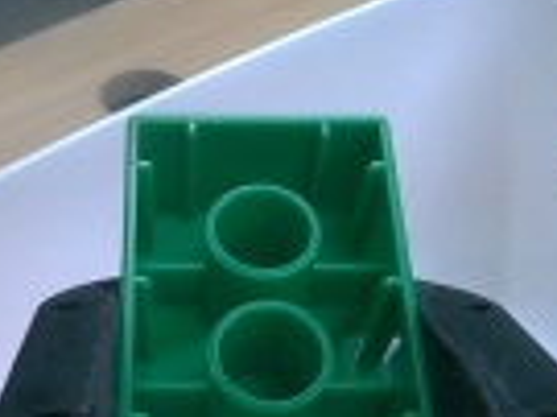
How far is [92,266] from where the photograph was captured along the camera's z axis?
25.1 centimetres

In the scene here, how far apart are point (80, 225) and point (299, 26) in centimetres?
35.0

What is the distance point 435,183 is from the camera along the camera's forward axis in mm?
359

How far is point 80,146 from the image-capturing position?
0.731ft

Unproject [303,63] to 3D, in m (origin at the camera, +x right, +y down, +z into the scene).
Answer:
(0.006, -0.042, 0.277)

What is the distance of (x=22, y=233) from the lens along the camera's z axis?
8.73 inches

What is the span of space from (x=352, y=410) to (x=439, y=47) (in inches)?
9.78

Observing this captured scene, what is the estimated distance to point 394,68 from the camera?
0.312m

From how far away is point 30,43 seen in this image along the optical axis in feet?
1.685

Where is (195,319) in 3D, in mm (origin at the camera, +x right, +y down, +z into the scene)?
(-9, 12, 99)

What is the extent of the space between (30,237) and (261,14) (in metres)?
0.369

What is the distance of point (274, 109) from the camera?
279 mm

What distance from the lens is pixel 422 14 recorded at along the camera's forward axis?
0.308 metres

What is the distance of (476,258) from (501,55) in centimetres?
8.8

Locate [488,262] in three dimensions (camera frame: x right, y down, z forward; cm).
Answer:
(8.5, 2.3, 38.1)

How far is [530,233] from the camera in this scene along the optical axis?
1.191 feet
